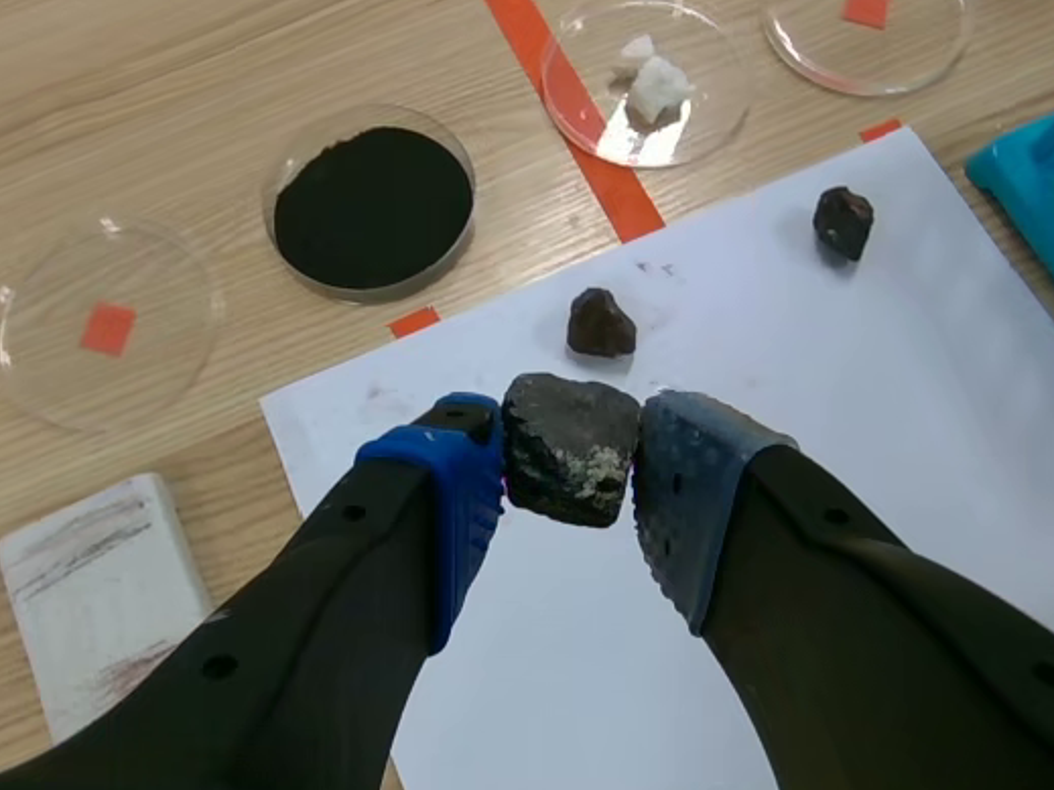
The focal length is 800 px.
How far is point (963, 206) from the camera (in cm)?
32.8
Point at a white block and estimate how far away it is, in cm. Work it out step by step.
Location: (106, 591)
Edge pixels: (20, 637), (195, 573)
Span in pixels = √((195 - 20)² + (637 - 573)²) = 186 px
Real span ≈ 6.3 cm
Distance = focal length × real span / span in pixels = 800 × 6.3 / 186 = 27.1 cm
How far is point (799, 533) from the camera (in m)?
0.100
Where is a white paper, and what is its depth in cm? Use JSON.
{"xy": [983, 405], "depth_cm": 30.1}
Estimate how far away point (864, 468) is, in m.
0.295
